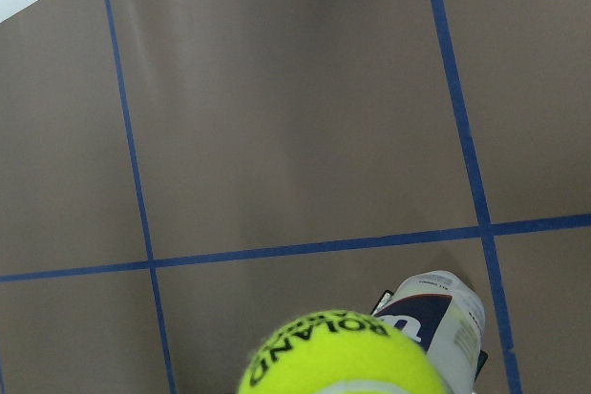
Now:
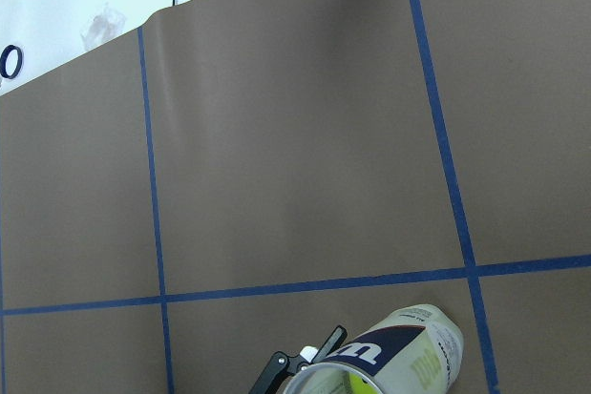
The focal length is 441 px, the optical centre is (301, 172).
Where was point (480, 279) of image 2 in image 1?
[495, 238]
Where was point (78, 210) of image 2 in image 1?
[53, 173]
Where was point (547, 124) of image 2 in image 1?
[577, 63]
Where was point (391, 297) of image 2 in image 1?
[398, 259]
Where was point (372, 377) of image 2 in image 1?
moved
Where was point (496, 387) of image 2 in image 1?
[512, 351]
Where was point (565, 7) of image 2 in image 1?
out of view
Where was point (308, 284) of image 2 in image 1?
[307, 247]
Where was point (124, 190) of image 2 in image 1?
[100, 150]
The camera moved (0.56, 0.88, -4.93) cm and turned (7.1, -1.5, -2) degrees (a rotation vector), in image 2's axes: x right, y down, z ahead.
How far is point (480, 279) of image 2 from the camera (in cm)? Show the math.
In image 1: (495, 238)
Lens distortion: small
With the camera's turn undone = (495, 238) rotated by (-7.1, 1.5, 2) degrees = (511, 304)
Shift in x = 511 - 480 = 31 px
Pixels from centre = 511 - 301 = 210 px
Depth = (focal length · move right - pixels from centre · move ahead) / shift = (441 · 0.56 - 210 · (-4.93)) / 31 = (246.96 - (-1035.3)) / 31 = 1282.26 / 31 = 41.4 cm
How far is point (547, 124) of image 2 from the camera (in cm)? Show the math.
In image 1: (577, 63)
Lens distortion: small
With the camera's turn undone = (577, 63) rotated by (-7.1, 1.5, 2) degrees = (590, 128)
Shift in x = 590 - 547 = 43 px
Pixels from centre = 590 - 301 = 289 px
Depth = (focal length · move right - pixels from centre · move ahead) / shift = (441 · 0.56 - 289 · (-4.93)) / 43 = (246.96 - (-1424.77)) / 43 = 1671.73 / 43 = 38.9 cm
